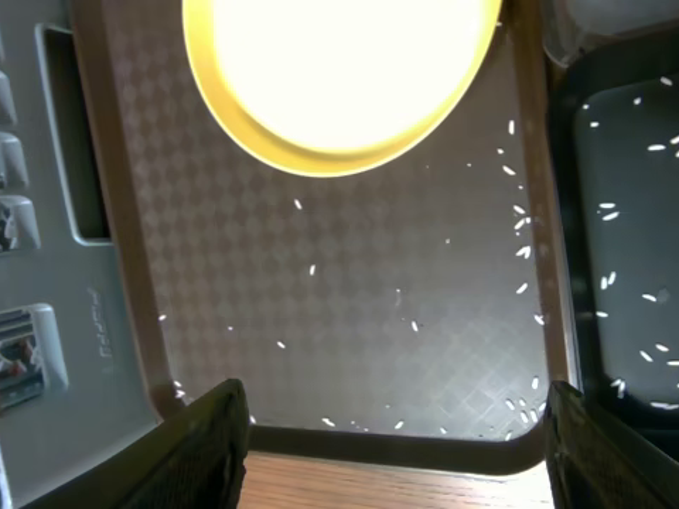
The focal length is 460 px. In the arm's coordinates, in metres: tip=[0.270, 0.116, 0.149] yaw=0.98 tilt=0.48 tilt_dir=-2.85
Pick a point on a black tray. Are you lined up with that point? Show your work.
Black tray: at (641, 245)
Where the gripper would land: (504, 283)
Gap right in the picture ~ 0.062 m
Gap up in the picture ~ 0.022 m
Picture right, in the arm's axes = (cos(yaw), sin(yaw)) = (cos(0.98), sin(0.98)) = (0.557, 0.830)
Picture up, in the arm's axes = (-sin(yaw), cos(yaw)) = (-0.830, 0.557)
Move = gap right * picture right + gap up * picture up = 0.062 * (0.557, 0.830) + 0.022 * (-0.830, 0.557) = (0.016, 0.064) m
Goal = tip + move = (0.270, 0.116) + (0.016, 0.064) = (0.286, 0.180) m
Distance to move = sqrt(0.016**2 + 0.064**2) = 0.066 m
Lined up (within 0.02 m)? 0.066 >= 0.02, so no
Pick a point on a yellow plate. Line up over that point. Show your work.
Yellow plate: at (311, 156)
Where the gripper would land: (504, 283)
Gap right in the picture ~ -0.109 m
Gap up in the picture ~ 0.067 m
Picture right, in the arm's axes = (cos(yaw), sin(yaw)) = (cos(0.98), sin(0.98)) = (0.557, 0.830)
Picture up, in the arm's axes = (-sin(yaw), cos(yaw)) = (-0.830, 0.557)
Move = gap right * picture right + gap up * picture up = -0.109 * (0.557, 0.830) + 0.067 * (-0.830, 0.557) = (-0.116, -0.053) m
Goal = tip + move = (0.270, 0.116) + (-0.116, -0.053) = (0.154, 0.063) m
Distance to move = sqrt((-0.116)**2 + (-0.053)**2) = 0.128 m
Lined up before the move (within 0.02 m)? 0.128 >= 0.02, so no
